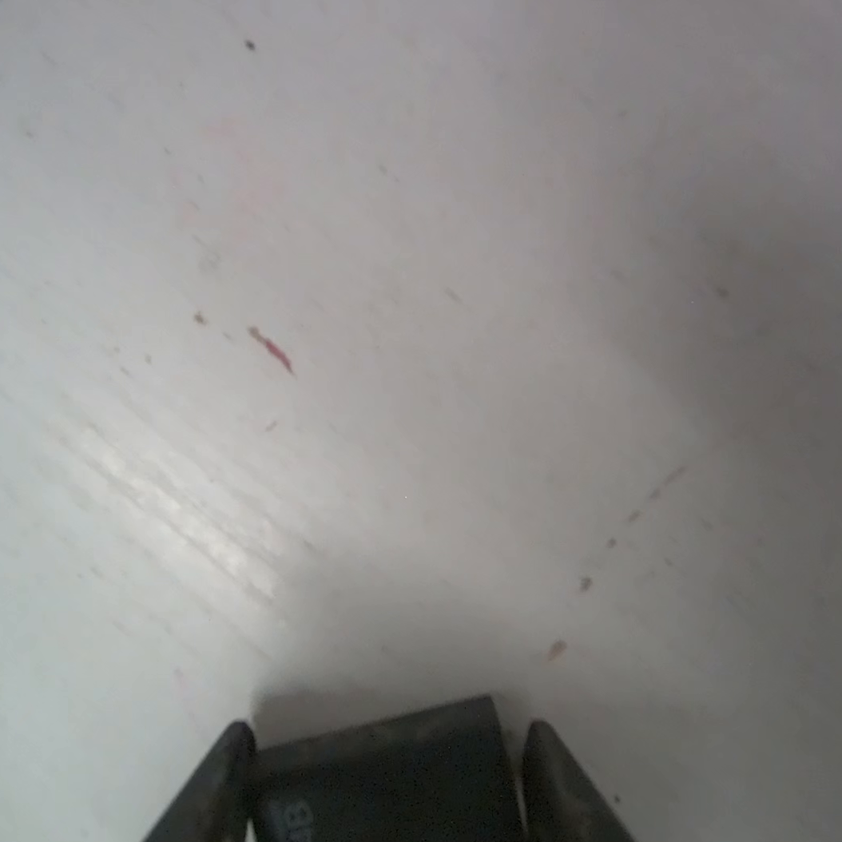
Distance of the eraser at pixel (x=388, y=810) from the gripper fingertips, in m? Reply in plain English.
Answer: Measured at the fingertips, my distance to the eraser at pixel (x=388, y=810) is 0.012 metres.
